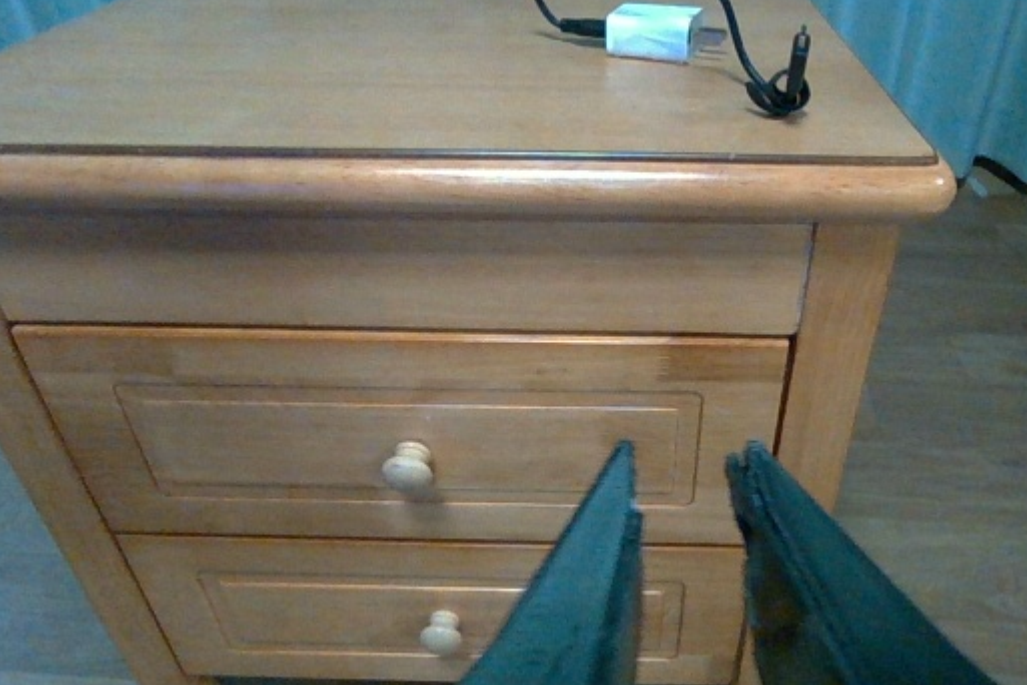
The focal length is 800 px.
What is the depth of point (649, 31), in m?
0.434
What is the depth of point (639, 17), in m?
0.436
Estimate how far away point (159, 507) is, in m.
0.451
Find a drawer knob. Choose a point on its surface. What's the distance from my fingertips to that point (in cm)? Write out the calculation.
Where the fingertips would meet: pixel (668, 461), depth ≈ 10.0 cm
Drawer knob: pixel (407, 471), depth ≈ 40.5 cm
Ahead = object depth - fingertip depth = 40.5 - 10.0 = 30.5 cm
Right of the fingertips ≈ -10.9 cm
Down from the fingertips ≈ 7.4 cm
Total distance = sqrt(ahead^2 + right^2 + down^2) = sqrt(30.5^2 + (-10.9)^2 + 7.4^2) = 33.2 cm
